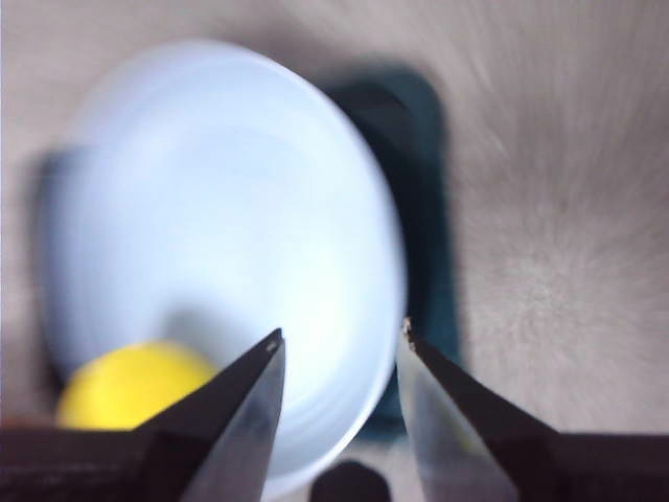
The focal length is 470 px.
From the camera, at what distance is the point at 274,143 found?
21.1 centimetres

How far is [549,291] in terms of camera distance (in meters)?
0.18

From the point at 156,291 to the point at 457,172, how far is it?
16.8cm

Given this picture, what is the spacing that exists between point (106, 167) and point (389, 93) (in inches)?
5.90

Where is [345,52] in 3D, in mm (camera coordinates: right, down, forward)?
(1, -88, 211)

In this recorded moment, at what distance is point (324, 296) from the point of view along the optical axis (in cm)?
21.2

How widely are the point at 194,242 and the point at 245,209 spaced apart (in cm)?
3.6

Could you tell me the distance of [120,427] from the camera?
196 mm

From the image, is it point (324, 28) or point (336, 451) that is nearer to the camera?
point (336, 451)

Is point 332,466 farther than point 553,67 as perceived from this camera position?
Yes

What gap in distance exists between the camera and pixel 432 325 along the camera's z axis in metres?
0.20

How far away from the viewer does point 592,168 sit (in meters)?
0.17

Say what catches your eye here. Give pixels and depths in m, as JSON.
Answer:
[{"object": "plate", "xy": [230, 208], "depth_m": 0.230}, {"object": "lemon", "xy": [125, 387], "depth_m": 0.198}]

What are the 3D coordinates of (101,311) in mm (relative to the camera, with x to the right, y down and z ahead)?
(-135, 35, 266)

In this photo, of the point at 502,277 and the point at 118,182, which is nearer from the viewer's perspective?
the point at 502,277

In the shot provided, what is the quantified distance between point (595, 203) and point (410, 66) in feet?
0.30

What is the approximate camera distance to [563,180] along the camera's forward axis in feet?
0.59

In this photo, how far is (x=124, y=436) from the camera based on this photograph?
58 mm
